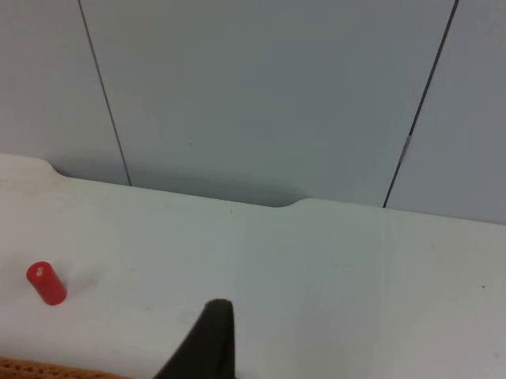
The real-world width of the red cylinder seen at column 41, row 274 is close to 3 cm.
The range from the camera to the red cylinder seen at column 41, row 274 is 58 cm.
